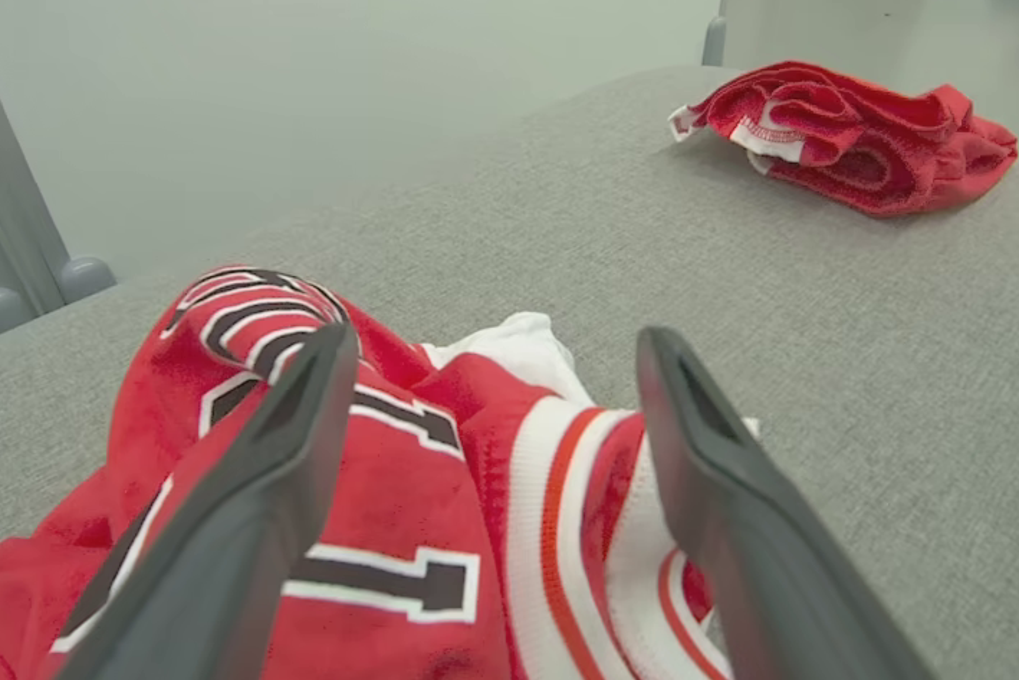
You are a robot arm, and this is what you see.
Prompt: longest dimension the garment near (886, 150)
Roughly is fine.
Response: 19 cm.

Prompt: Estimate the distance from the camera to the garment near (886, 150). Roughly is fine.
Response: 34 cm.

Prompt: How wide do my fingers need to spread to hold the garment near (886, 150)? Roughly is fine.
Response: 6 cm.

